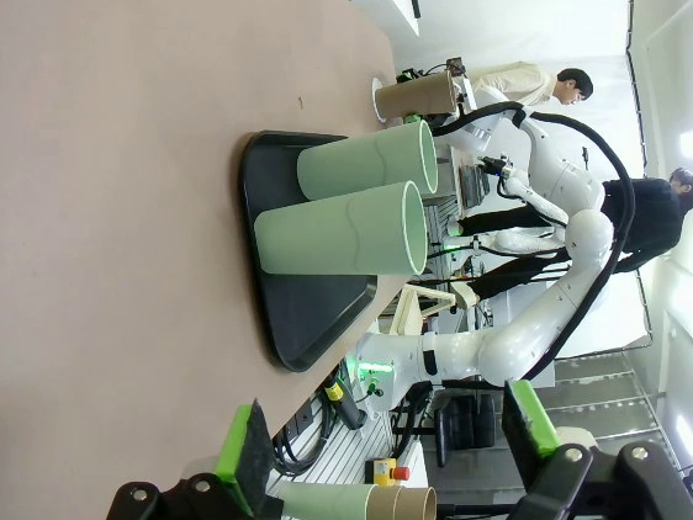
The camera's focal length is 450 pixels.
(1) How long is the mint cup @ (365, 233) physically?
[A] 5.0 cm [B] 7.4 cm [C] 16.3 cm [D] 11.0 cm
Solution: [C] 16.3 cm
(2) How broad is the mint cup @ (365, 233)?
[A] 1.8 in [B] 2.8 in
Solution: [B] 2.8 in
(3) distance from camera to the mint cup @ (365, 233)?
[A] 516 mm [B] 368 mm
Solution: [B] 368 mm
